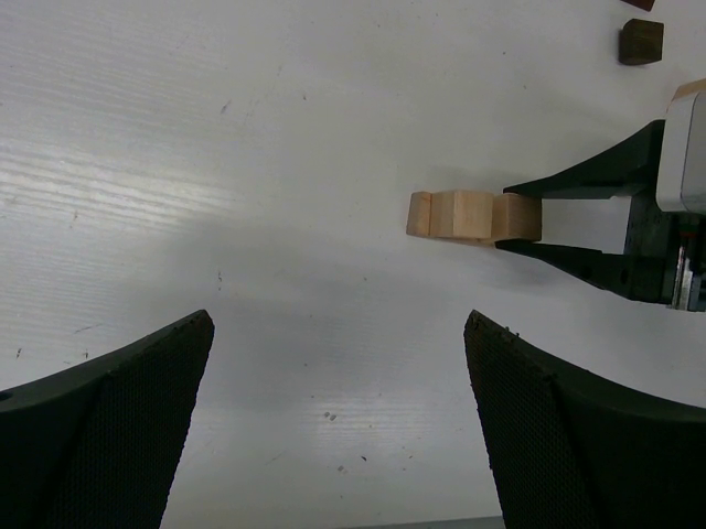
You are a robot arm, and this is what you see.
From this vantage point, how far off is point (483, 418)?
approximately 128 millimeters
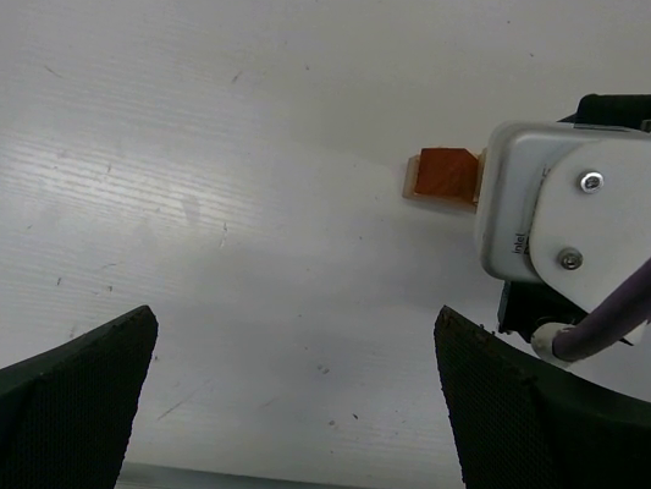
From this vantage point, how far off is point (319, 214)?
approximately 341 millimeters
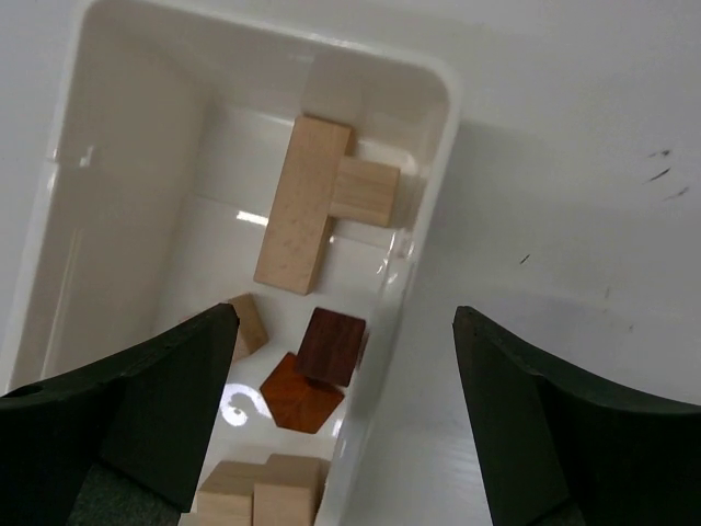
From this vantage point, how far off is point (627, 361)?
approximately 228 millimeters
